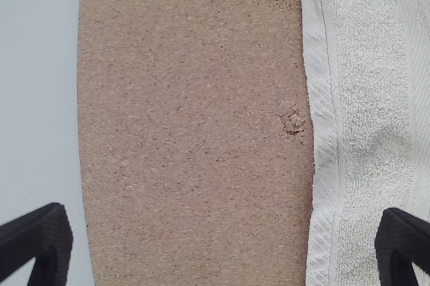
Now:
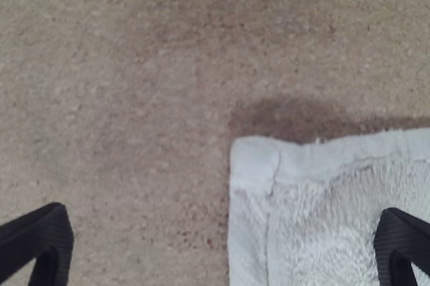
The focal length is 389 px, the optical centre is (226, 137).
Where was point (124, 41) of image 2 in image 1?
out of view
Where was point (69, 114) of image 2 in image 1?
out of view
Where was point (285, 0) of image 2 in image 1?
out of view
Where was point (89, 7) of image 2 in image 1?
out of view
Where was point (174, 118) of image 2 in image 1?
out of view
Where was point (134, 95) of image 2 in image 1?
out of view
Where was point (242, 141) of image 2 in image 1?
out of view
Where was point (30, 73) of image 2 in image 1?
out of view
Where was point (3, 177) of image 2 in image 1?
out of view
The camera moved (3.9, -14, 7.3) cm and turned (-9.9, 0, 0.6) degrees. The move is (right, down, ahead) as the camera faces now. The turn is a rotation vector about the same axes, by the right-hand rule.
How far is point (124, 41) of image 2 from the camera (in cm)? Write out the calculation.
In image 1: out of view, so can't triangulate
Depth by eye ~ 10.3 cm
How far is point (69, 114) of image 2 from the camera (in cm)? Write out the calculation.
In image 1: out of view, so can't triangulate
Depth by eye ~ 10.6 cm
